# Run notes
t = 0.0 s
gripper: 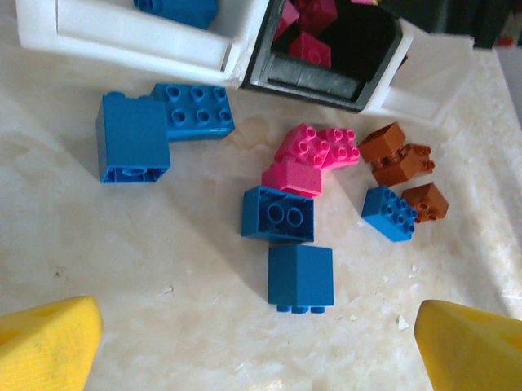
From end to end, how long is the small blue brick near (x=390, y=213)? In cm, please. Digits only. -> 5.5
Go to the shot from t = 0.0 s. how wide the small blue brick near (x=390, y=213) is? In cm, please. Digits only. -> 3.6
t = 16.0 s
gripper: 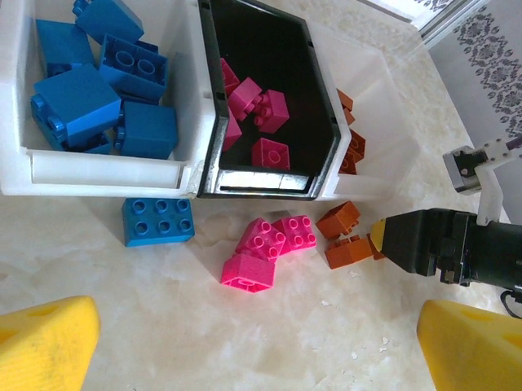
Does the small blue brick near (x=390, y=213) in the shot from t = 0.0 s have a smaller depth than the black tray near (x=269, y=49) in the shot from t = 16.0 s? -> Yes.
